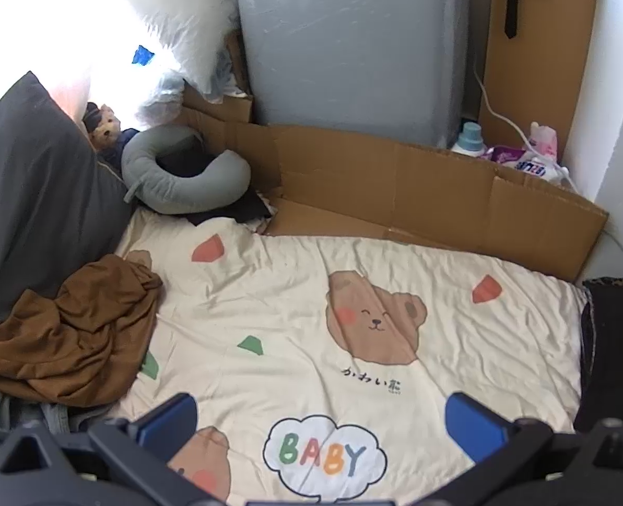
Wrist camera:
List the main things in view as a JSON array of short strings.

["cream sheet with bear prints", "grey neck pillow", "dark grey cushion", "brown cloth", "cardboard box", "stuffed toy", "bottle with a blue cap", "white cable", "black fabric item", "gripper fingers with blue pads"]

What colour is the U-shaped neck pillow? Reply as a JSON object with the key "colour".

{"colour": "grey"}

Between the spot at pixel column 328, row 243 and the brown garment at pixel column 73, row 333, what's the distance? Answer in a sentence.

As the crow flies, the spot at pixel column 328, row 243 to the brown garment at pixel column 73, row 333 is 20.8 inches.

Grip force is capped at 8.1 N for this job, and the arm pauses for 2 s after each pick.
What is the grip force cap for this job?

8.1 N

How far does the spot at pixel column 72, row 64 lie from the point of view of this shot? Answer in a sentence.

The range from the camera to the spot at pixel column 72, row 64 is 25.9 inches.

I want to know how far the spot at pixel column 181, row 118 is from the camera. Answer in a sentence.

The spot at pixel column 181, row 118 lies at roughly 34.6 inches from the camera.

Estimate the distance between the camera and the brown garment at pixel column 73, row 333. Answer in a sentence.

The range from the camera to the brown garment at pixel column 73, row 333 is 23.3 inches.

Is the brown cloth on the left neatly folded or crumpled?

The brown cloth is crumpled in a loose heap.

